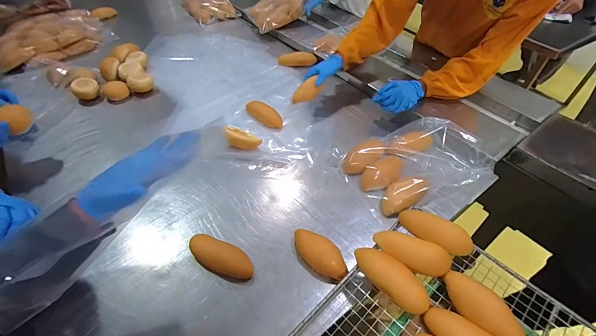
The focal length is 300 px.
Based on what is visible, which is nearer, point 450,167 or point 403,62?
point 450,167

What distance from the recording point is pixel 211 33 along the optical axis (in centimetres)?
141.1

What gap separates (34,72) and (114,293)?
0.969 m

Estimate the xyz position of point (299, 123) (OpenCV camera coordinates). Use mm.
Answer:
(5, -140, 947)

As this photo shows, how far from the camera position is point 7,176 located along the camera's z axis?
0.815 m

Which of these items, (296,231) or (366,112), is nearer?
(296,231)

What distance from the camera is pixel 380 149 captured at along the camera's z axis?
814 mm

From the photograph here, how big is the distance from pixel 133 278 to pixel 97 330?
0.099 meters

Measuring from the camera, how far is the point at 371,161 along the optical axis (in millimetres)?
800

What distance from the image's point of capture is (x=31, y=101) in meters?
0.946

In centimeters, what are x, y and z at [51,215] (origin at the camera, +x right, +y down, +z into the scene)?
(-34.8, 6.7, 42.6)

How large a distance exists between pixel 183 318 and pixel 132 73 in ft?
2.752

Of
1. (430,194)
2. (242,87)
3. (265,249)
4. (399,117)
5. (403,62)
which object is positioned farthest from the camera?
(403,62)

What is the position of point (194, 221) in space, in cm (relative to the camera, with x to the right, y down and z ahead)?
(-24.3, 12.5, 70.9)

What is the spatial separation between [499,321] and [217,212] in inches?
23.27

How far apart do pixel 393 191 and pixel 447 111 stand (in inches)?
15.94

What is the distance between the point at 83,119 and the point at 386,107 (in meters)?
0.961

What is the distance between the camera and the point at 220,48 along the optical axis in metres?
1.322

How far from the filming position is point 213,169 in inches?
32.13

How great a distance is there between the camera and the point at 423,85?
95.3 centimetres

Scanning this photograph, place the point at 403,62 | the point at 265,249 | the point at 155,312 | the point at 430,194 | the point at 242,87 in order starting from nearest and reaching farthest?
the point at 155,312, the point at 265,249, the point at 430,194, the point at 242,87, the point at 403,62

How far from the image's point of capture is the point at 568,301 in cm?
76.4

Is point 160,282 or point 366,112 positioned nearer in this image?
point 160,282
